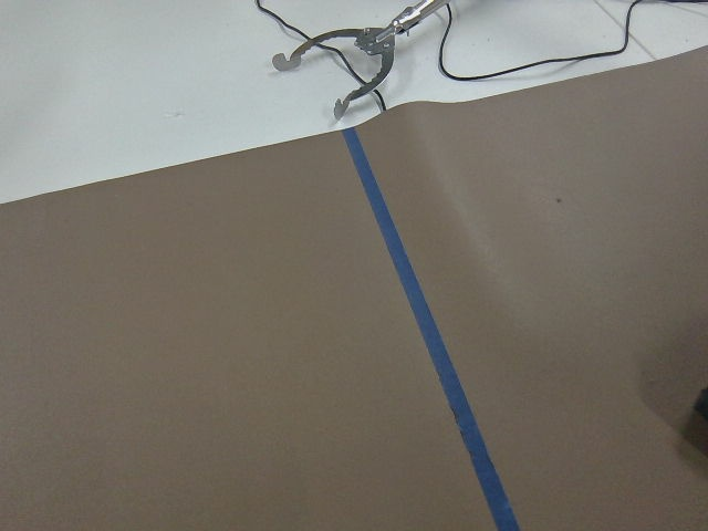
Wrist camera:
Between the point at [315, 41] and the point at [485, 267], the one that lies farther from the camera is the point at [315, 41].
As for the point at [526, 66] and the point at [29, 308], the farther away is the point at [526, 66].
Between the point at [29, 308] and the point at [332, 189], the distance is 8.4 inches.
